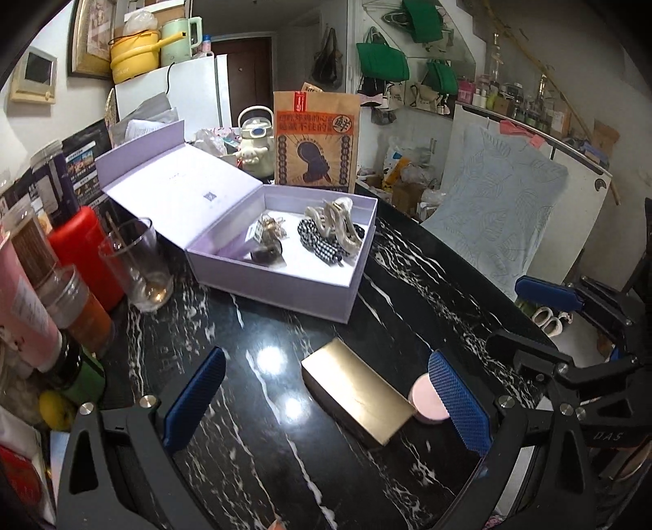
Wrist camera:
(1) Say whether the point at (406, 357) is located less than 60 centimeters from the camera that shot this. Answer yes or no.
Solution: Yes
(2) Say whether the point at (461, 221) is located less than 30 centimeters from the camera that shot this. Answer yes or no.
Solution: No
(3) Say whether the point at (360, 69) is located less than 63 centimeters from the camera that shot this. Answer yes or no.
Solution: No
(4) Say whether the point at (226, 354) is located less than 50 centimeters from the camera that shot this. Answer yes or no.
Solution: Yes
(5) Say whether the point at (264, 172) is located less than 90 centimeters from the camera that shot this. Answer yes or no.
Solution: Yes
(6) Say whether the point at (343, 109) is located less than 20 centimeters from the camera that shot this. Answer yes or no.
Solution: No
